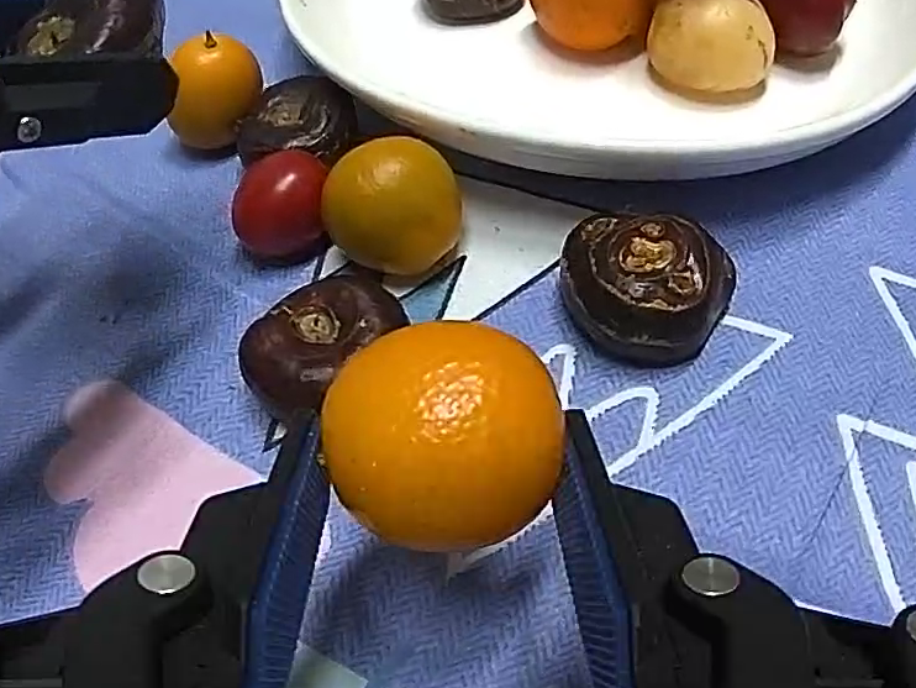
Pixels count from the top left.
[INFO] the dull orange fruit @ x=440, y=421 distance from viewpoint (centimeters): 10.0
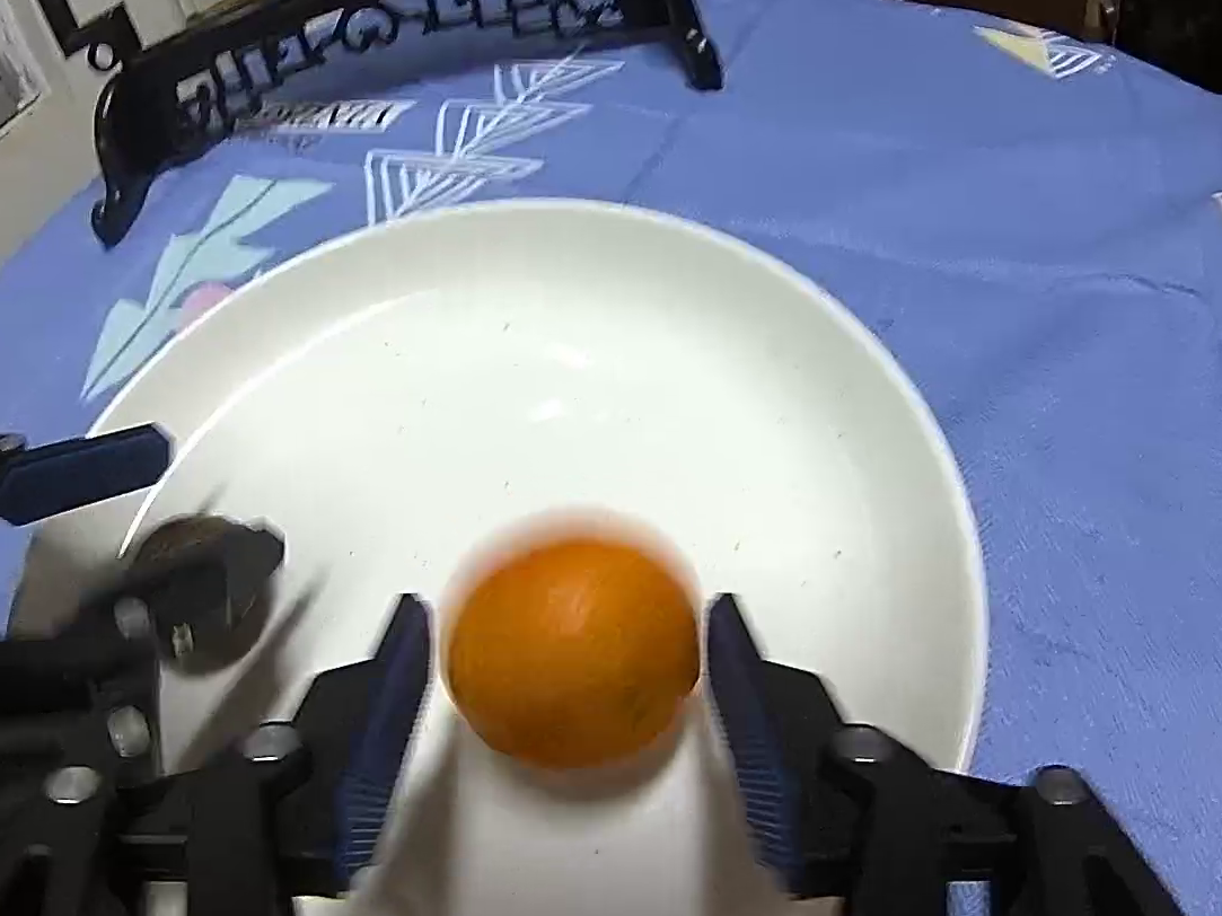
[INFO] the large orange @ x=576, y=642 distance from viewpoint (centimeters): 10.7
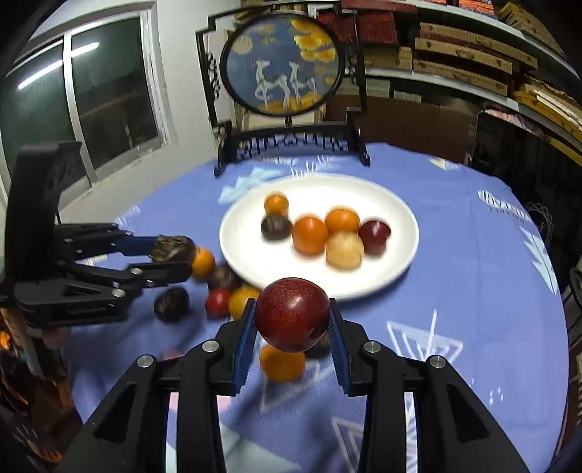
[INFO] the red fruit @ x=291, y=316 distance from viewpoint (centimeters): 9.7
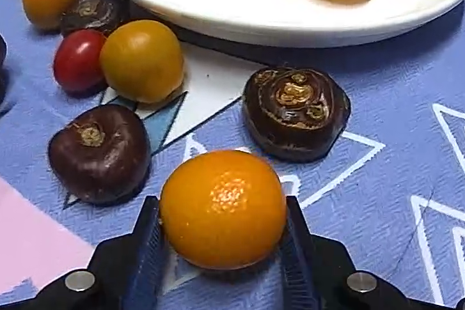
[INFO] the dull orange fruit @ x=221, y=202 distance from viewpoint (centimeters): 10.1
